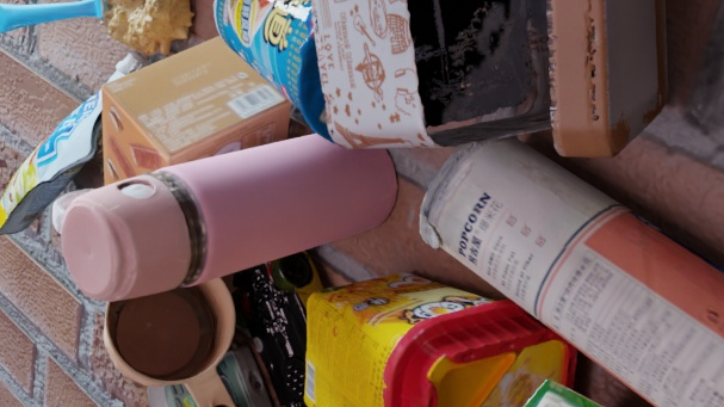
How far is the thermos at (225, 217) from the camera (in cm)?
61.7
